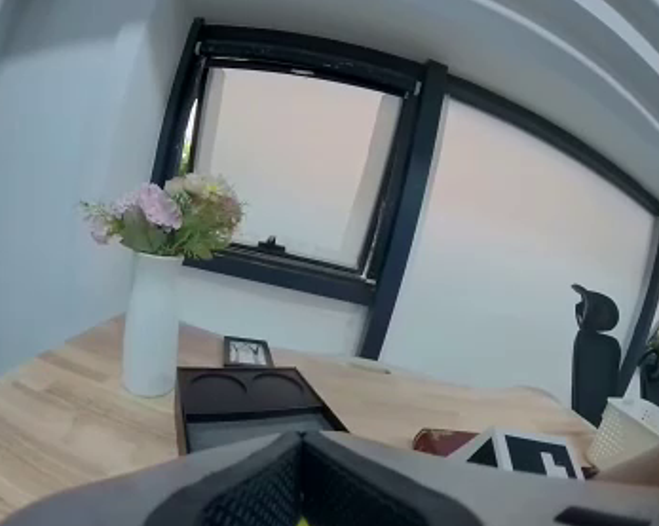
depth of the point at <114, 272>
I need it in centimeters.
80.7 cm, roughly.
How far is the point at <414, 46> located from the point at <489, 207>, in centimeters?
Roughly 66.8 cm in a straight line.
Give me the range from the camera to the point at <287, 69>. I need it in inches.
Somewhere near 37.7 in.
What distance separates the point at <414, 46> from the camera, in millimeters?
Depth: 909 mm.
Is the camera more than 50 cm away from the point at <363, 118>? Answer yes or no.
Yes
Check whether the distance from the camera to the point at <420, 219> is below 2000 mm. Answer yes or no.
Yes
